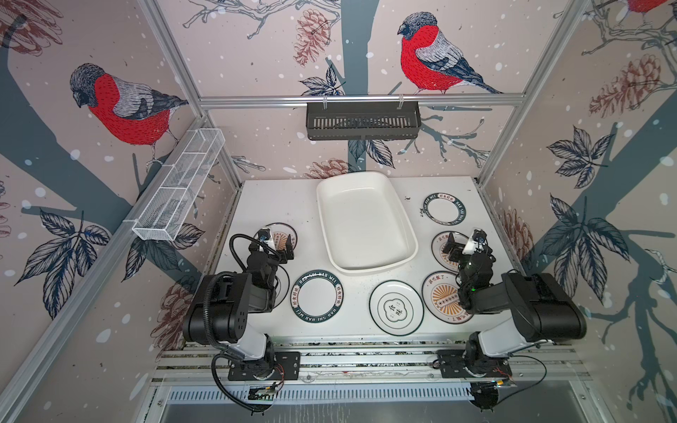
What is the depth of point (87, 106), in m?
0.57
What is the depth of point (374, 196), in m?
1.16
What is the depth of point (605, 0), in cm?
66.0
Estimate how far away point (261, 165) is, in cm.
121.1
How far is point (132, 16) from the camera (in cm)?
69.0
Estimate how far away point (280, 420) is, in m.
0.67
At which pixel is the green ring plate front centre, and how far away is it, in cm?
(317, 296), 88.2 cm
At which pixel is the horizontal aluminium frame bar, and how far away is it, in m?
(304, 102), 0.930 m
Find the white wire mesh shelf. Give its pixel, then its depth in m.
(162, 219), 0.709 m
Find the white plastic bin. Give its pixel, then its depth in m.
(366, 223), 1.080 m
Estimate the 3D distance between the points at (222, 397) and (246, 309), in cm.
40.7
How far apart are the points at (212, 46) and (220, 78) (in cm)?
10.1
